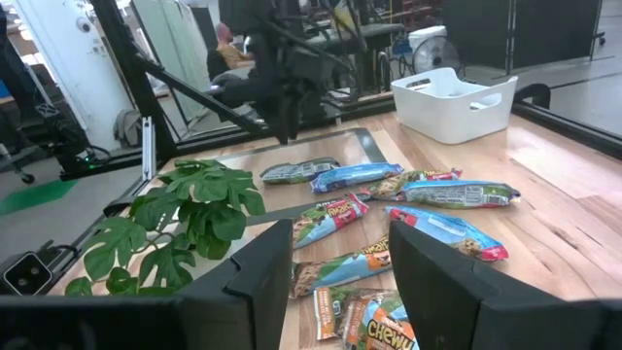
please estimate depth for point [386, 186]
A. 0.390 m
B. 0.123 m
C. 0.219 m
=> A. 0.390 m
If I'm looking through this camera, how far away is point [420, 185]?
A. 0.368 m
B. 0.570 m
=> A. 0.368 m
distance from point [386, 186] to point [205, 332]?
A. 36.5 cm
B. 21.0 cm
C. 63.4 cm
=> A. 36.5 cm
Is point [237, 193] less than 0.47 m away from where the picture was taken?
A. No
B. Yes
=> B. Yes
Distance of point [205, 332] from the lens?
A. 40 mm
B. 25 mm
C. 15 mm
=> A. 40 mm
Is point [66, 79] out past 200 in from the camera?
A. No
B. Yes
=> A. No
